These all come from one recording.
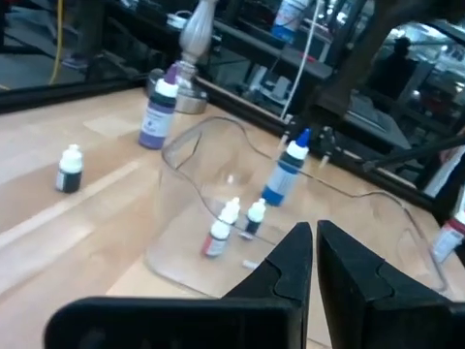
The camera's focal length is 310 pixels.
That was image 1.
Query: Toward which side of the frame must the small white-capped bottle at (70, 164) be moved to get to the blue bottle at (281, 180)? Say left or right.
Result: right
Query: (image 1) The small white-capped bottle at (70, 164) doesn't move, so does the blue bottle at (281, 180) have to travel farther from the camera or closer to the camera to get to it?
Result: closer
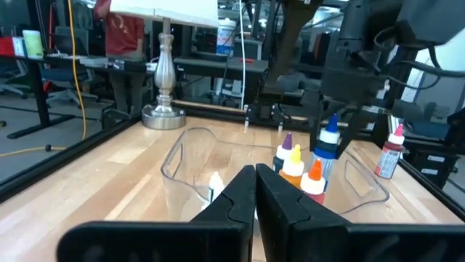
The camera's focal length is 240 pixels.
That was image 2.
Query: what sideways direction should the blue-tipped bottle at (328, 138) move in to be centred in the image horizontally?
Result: left
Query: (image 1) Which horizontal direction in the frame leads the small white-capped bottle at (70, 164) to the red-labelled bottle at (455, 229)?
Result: right
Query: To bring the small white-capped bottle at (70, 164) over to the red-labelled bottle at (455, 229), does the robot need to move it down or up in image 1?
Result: down
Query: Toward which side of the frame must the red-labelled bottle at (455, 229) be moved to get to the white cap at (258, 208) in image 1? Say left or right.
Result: left
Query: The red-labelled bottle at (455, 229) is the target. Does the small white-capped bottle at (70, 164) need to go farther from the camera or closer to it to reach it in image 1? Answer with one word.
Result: farther
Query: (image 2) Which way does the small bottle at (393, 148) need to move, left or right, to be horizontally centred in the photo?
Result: left
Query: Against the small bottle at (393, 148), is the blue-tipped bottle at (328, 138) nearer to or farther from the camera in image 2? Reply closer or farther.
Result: closer
